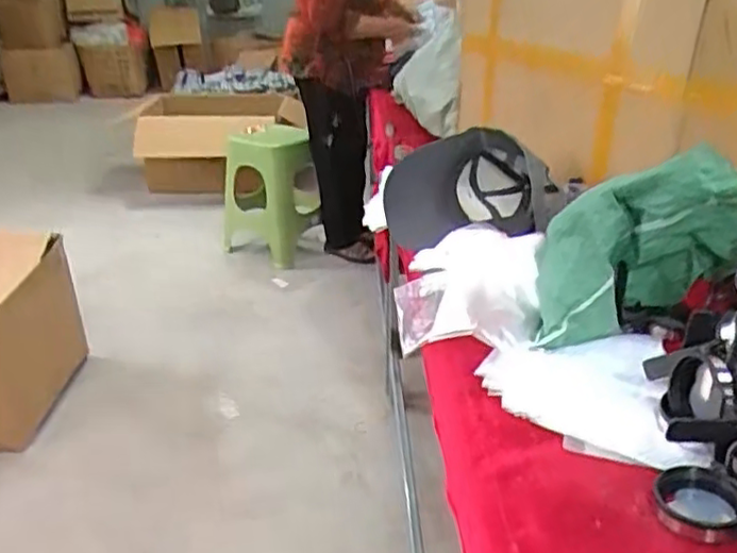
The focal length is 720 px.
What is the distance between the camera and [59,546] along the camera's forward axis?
1.39 m

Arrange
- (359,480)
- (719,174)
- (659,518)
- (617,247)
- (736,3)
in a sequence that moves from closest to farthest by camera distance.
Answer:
(659,518)
(719,174)
(617,247)
(736,3)
(359,480)

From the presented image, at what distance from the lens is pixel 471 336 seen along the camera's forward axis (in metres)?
0.76

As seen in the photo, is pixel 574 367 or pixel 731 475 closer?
pixel 731 475

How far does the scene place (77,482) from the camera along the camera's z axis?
5.034ft

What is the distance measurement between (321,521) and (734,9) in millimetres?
1146

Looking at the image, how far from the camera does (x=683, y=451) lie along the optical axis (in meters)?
0.61

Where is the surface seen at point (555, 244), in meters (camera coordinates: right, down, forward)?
(0.222, -0.038, 0.835)

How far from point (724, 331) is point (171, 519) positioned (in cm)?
113.7

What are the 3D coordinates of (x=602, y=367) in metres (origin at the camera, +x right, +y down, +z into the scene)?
(0.244, 0.095, 0.734)

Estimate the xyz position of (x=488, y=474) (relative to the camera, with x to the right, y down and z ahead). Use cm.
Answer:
(10.0, 16.4, 58.7)

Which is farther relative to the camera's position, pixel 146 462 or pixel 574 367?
pixel 146 462

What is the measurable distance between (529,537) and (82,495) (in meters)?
1.23

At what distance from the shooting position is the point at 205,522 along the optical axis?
1.45m

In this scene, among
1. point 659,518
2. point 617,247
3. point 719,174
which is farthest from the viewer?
point 617,247

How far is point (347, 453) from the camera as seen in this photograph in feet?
5.28

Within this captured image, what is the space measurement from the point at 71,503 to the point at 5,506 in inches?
5.64

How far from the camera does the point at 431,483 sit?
4.788 feet

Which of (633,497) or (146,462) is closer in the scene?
(633,497)

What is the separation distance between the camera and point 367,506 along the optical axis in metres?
1.44

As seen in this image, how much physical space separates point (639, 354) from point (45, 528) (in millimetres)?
1206

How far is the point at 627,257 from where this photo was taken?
0.79 m

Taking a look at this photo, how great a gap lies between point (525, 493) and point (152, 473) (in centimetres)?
114.4
